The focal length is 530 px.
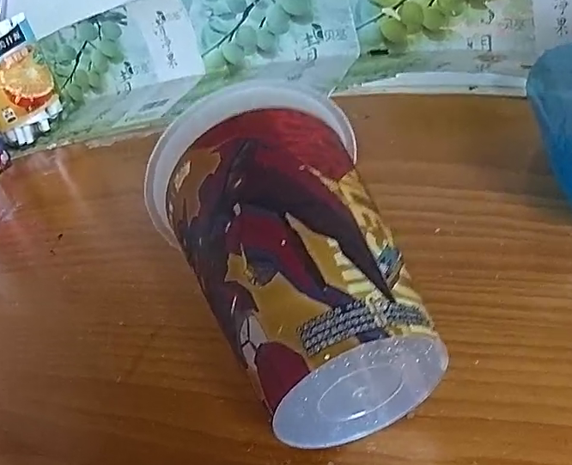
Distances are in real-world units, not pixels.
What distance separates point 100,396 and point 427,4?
0.388 metres

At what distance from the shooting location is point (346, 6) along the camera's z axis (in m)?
0.437

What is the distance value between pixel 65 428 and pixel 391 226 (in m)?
0.173

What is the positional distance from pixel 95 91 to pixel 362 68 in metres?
0.315

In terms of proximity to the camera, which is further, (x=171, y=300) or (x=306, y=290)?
(x=171, y=300)

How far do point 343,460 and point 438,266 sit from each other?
0.098 m

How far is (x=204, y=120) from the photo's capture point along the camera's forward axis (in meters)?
0.193

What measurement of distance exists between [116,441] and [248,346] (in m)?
0.085

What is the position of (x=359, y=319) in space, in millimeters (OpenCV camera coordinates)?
(18, 22, 131)

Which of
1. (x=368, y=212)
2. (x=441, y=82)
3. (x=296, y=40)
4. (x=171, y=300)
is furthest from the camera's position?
(x=296, y=40)

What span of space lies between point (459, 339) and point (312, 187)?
0.080 metres

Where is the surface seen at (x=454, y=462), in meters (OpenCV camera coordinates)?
(0.053, 0.070, 0.148)

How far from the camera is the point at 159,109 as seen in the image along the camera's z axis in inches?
18.75

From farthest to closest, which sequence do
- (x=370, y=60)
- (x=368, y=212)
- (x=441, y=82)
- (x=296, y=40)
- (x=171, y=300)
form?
(x=296, y=40)
(x=370, y=60)
(x=441, y=82)
(x=171, y=300)
(x=368, y=212)

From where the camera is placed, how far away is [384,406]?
0.155 metres

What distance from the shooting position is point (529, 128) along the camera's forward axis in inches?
11.85

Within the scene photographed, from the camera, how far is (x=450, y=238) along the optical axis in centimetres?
23.4

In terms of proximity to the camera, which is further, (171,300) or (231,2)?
(231,2)

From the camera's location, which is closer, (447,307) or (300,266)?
(300,266)

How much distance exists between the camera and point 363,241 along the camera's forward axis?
0.499 ft

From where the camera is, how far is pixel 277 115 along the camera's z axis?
0.624ft

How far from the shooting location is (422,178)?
278 millimetres

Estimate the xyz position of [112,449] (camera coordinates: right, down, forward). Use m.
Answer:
(-0.069, 0.081, 0.186)
